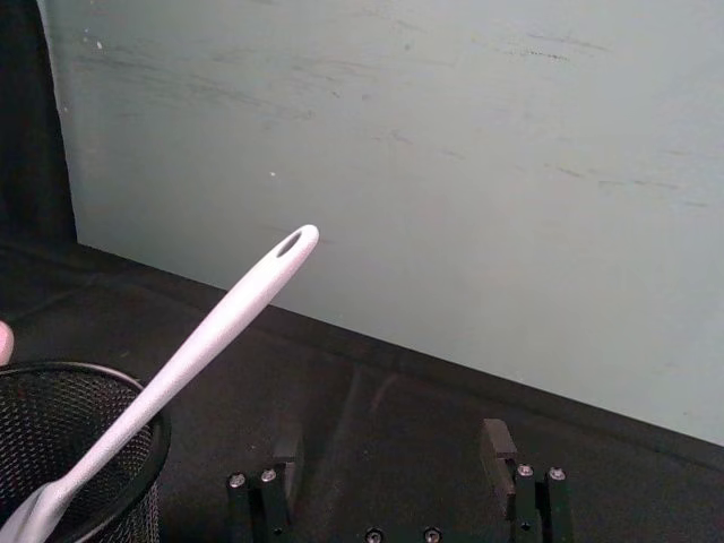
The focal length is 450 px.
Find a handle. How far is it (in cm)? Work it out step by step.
Pixel: (265, 279)
Endpoints: (179, 348), (201, 370)
Size in the image = √((201 − 179)² + (370 − 348)²) = 31 px
Real size ≈ 1.0 cm
Depth = focal length × real size / size in the image = 450 × 1.0 / 31 = 14.5 cm
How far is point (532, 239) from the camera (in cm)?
63.1
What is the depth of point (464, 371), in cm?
37.9
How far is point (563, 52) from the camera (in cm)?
53.6
